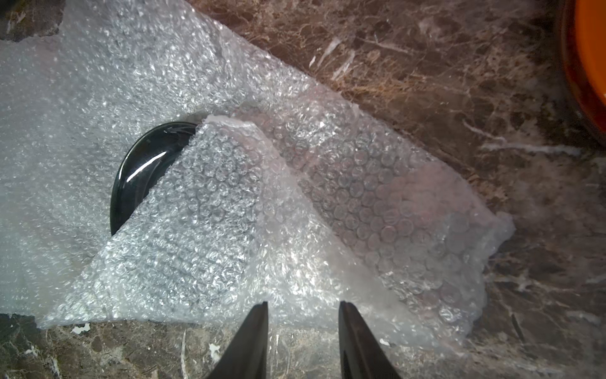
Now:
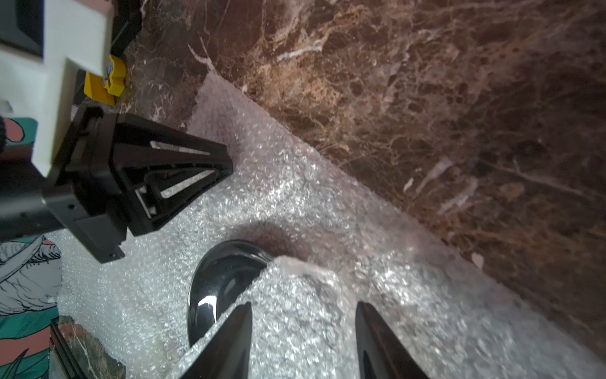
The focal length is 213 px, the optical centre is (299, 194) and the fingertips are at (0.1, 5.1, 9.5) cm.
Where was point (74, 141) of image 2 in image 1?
out of view
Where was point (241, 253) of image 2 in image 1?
[172, 130]
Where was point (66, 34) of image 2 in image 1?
out of view
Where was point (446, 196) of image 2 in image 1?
[336, 66]
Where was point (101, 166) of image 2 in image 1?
out of view
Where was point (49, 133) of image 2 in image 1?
out of view
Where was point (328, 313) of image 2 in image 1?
[250, 158]
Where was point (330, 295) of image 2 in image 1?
[252, 143]
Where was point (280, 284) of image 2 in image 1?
[208, 144]
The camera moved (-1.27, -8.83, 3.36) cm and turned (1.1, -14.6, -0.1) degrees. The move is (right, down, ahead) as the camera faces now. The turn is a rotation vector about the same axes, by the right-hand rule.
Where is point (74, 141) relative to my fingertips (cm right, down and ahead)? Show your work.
Same point in image 1: out of view, so can't triangulate
Depth ≈ 13.4 cm
Right of the camera ≈ -14.2 cm
Down from the camera ≈ -3.1 cm
Offset = (right, down, depth) - fingertips = (-14.2, -3.1, 13.4) - (0.1, 5.1, 9.5) = (-14.3, -8.2, 3.9) cm
Between the fingers? no
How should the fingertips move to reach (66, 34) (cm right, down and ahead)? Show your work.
Same point in image 1: out of view, so can't triangulate
Depth ≈ 9.1 cm
Right of the camera ≈ -10.0 cm
Down from the camera ≈ -6.4 cm
Offset = (right, down, depth) - fingertips = (-10.0, -6.4, 9.1) - (0.1, 5.1, 9.5) = (-10.1, -11.5, -0.4) cm
Between the fingers? no
